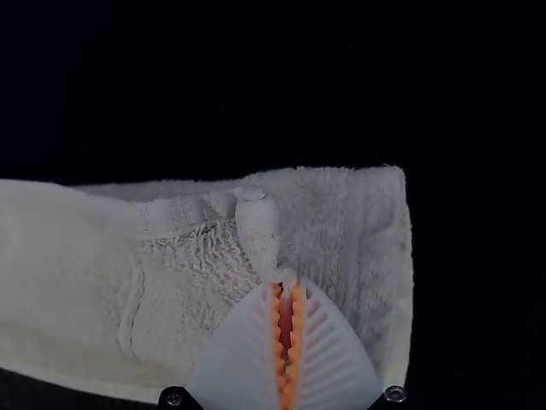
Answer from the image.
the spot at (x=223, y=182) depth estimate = 224 millimeters
